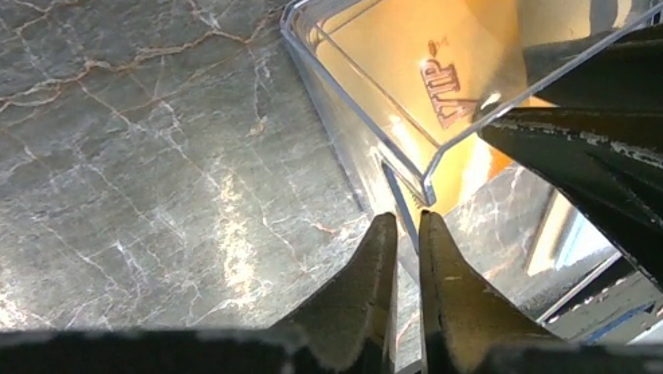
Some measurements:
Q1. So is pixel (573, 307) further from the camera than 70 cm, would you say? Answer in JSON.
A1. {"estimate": false}

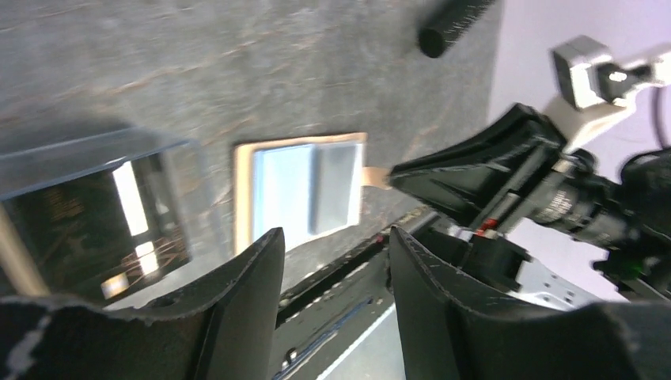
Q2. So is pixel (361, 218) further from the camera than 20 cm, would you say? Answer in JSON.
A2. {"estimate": true}

